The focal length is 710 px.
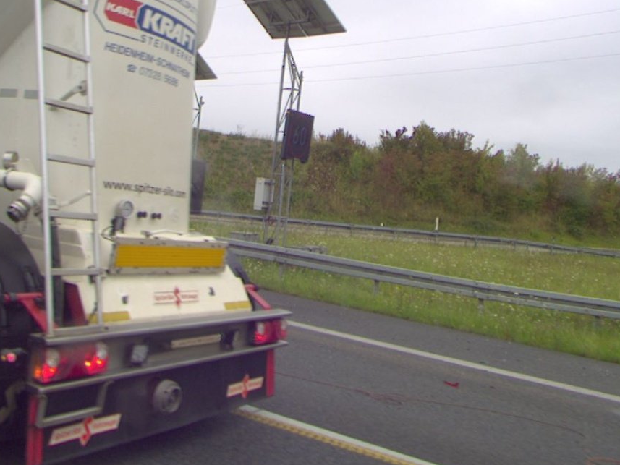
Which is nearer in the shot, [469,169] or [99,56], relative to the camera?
[99,56]

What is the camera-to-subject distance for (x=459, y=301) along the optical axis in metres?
12.7

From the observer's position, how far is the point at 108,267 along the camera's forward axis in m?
3.03

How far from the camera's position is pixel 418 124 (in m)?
54.7

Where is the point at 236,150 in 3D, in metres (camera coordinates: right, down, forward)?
(-0.49, -0.52, 4.66)

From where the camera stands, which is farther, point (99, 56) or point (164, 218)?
point (164, 218)

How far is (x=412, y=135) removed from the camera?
52.0 meters

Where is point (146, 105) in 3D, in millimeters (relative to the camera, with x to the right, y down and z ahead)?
(-802, -595, 3420)

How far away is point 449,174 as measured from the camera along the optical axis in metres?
47.7

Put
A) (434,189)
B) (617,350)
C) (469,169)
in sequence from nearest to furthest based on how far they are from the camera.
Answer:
(617,350) < (434,189) < (469,169)

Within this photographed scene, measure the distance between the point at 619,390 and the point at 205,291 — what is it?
5985mm

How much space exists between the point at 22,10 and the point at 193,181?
4.27ft

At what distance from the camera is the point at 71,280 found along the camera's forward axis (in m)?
3.47

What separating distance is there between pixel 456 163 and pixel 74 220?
157ft

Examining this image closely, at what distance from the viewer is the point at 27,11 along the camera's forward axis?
3759 millimetres

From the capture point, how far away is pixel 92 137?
3.81 metres

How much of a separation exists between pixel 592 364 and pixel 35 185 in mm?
8491

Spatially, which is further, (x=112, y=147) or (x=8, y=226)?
(x=8, y=226)

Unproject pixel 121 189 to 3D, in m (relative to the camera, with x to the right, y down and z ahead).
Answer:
(-1.02, -0.22, 3.79)

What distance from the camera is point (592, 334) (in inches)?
480

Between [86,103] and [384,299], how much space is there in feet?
32.4

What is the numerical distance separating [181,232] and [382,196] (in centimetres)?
4177

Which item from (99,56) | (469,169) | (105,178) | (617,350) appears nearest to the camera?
(99,56)
